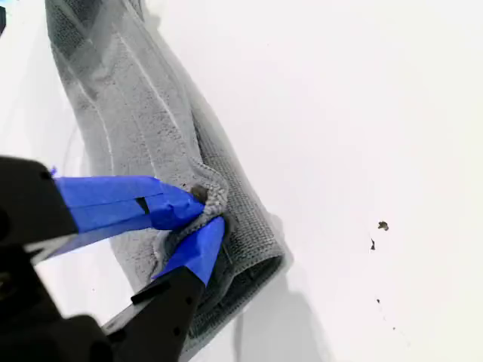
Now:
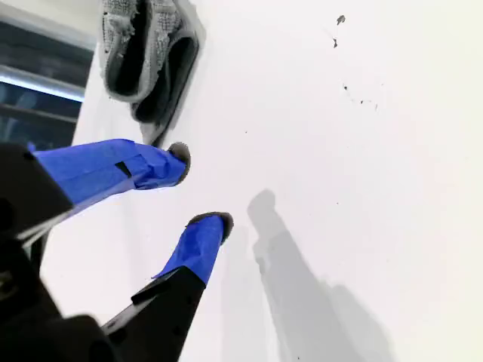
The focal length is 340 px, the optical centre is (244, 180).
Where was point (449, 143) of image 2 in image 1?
out of view
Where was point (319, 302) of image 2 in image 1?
out of view
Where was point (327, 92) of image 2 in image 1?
[356, 299]
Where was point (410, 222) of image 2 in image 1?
out of view
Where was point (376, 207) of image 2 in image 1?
out of view
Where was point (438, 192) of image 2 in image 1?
out of view
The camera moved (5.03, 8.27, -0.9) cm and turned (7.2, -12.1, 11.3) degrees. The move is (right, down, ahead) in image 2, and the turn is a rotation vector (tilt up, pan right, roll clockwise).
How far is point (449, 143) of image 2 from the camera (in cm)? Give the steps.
Match in image 1: out of view, so can't triangulate
Depth by eye ≈ 8.8 cm
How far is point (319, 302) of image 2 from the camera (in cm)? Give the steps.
Match in image 1: out of view, so can't triangulate
Depth by eye ≈ 11.6 cm
